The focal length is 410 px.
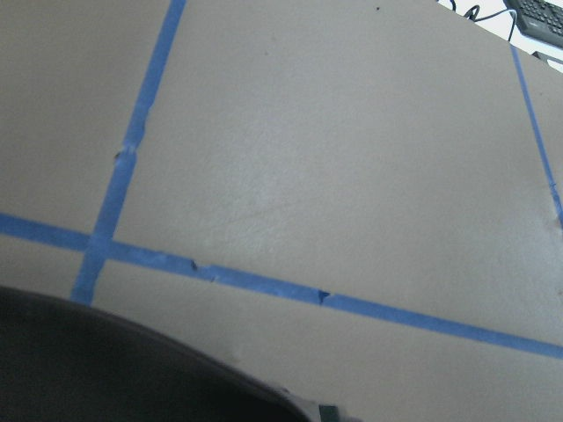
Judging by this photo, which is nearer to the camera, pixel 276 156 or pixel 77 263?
pixel 77 263

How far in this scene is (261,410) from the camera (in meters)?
0.171

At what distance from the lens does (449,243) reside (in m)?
0.317

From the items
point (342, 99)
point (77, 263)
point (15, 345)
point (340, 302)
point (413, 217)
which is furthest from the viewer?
point (342, 99)

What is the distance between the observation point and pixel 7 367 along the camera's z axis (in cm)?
15.7

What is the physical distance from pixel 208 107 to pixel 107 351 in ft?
0.554

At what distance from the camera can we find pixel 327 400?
0.721 ft

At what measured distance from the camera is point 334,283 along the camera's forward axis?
25.5 centimetres

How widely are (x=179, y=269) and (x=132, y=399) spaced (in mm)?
70

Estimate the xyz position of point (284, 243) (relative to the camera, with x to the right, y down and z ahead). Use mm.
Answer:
(1, 21, 252)

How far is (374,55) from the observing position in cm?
38.9

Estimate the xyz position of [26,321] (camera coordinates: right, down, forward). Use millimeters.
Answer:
(-101, 44, 160)

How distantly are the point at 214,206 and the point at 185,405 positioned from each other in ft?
0.370

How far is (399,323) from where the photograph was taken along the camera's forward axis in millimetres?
262

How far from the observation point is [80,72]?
24.5cm

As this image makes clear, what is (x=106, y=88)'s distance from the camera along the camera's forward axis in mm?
248

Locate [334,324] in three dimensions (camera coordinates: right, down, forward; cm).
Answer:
(3.1, 6.9, 24.2)

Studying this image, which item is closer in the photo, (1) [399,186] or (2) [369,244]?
(2) [369,244]

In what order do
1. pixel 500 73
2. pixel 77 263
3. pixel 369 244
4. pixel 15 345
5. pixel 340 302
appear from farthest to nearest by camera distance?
pixel 500 73 > pixel 369 244 > pixel 340 302 > pixel 77 263 > pixel 15 345

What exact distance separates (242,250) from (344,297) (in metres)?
0.071

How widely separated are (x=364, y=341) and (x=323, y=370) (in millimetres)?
35

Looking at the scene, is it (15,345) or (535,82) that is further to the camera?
(535,82)

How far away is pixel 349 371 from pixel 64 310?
0.153 m
